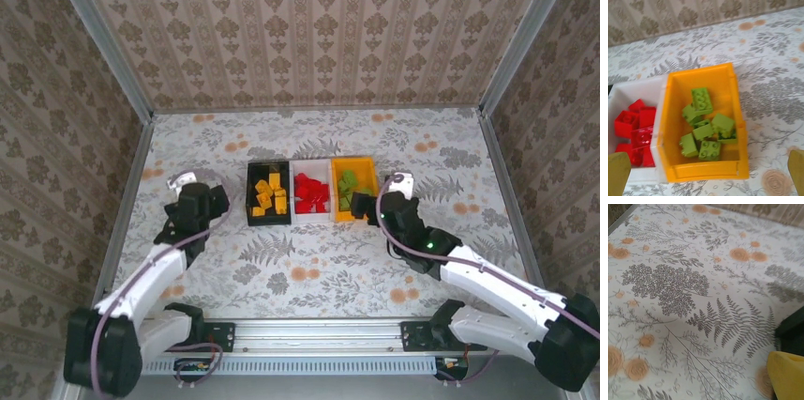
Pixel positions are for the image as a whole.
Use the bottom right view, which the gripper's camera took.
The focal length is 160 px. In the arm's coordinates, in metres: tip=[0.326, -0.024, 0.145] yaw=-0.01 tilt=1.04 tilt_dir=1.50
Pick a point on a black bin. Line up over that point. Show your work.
Black bin: pixel (797, 333)
Spot straight below the gripper: (676, 385)
Offset right in the image ~ 0.153 m
Offset up in the image ~ 0.054 m
Image right, in the arm's axes = (cos(yaw), sin(yaw)) = (cos(-0.01), sin(-0.01)) = (1.000, -0.010)
Image up, in the arm's axes = (-sin(yaw), cos(yaw)) = (0.010, 1.000)
Move = offset right * image right + offset up * image up = 0.153 * (1.000, -0.010) + 0.054 * (0.010, 1.000) = (0.154, 0.052) m
Goal = tip + move = (0.326, -0.024) + (0.154, 0.052) = (0.480, 0.028) m
Distance to move = sqrt(0.154**2 + 0.052**2) = 0.163 m
Lined up before the move (within 0.02 m)? 0.163 >= 0.02, so no
